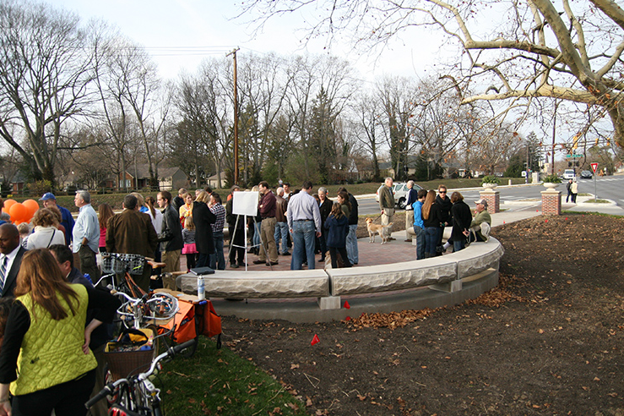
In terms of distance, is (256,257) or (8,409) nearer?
(8,409)

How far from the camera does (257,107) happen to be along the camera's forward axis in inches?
2104

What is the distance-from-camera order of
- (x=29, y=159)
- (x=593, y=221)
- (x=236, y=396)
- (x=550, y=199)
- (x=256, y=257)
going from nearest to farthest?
(x=236, y=396)
(x=256, y=257)
(x=593, y=221)
(x=550, y=199)
(x=29, y=159)

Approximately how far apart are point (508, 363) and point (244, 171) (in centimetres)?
5013

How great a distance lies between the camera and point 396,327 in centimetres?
617

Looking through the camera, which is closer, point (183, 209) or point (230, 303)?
point (230, 303)

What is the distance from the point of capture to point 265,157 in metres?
56.9

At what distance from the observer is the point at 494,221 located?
18.5 m

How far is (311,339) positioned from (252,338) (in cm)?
77

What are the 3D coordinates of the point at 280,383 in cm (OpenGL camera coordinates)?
(-33, -185, -455)

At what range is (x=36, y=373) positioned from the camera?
2.70 meters

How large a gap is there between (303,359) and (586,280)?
6868 mm

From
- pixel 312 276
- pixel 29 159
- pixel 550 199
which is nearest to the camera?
pixel 312 276

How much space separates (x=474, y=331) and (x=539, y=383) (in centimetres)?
147

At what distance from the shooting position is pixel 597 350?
5.52 m

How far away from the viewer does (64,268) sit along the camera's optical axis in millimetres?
3187

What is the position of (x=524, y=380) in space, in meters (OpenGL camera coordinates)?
(2.36, -1.90, -4.73)

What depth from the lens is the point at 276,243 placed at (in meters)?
11.2

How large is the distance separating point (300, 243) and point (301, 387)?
13.7 ft

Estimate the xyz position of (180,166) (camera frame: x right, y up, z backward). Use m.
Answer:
(-18.04, 5.73, -59.66)

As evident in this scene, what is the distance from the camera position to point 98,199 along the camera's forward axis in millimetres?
35307

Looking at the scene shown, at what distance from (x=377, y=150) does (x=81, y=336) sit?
6372 cm

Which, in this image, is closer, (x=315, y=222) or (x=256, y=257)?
(x=315, y=222)
